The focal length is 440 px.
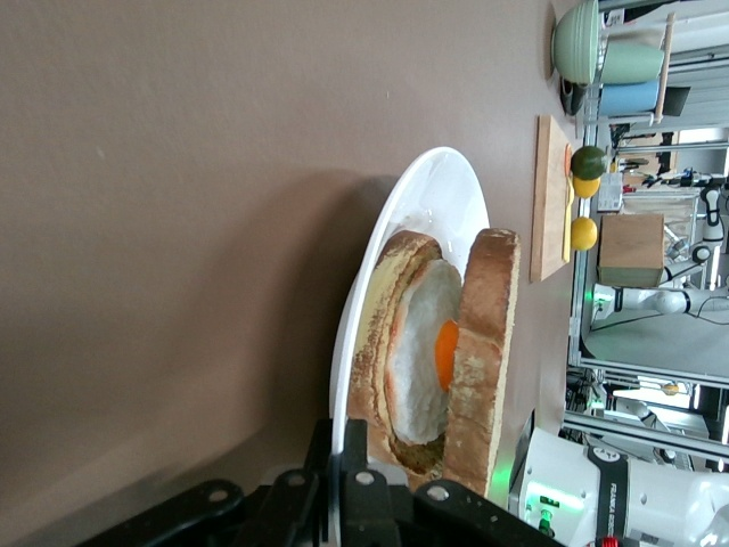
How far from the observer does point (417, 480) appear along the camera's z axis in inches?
6.96

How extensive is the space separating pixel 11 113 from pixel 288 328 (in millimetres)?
108

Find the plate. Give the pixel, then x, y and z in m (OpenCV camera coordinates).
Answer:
(439, 188), at (0.036, -0.045, 0.222)

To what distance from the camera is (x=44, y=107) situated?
96 millimetres

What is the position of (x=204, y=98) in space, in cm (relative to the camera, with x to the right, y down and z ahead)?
(-5.0, -5.4, 13.3)

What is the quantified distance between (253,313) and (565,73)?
0.708 meters

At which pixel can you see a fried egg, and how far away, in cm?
[427,342], 18.7 cm

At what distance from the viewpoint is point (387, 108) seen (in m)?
0.233

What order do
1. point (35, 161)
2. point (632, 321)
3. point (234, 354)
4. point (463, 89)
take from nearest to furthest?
point (35, 161)
point (234, 354)
point (463, 89)
point (632, 321)

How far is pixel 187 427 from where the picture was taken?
0.136 meters

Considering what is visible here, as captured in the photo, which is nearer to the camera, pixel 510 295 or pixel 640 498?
pixel 510 295

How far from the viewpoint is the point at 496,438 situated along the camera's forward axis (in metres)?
0.182

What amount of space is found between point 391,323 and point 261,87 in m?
0.099

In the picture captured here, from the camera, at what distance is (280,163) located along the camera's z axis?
0.164m

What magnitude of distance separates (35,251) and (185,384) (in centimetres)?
5.6

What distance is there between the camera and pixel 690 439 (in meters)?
1.160

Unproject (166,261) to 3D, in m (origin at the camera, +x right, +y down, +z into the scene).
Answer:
(-0.058, -0.005, 0.126)

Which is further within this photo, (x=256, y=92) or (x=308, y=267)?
(x=308, y=267)

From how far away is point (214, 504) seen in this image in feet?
0.347
